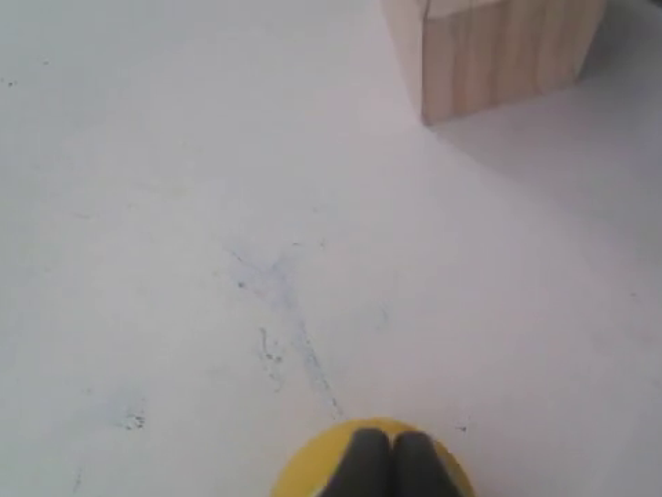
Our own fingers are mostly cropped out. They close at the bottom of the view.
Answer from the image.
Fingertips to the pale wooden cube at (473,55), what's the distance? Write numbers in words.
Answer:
One hundred fifty millimetres
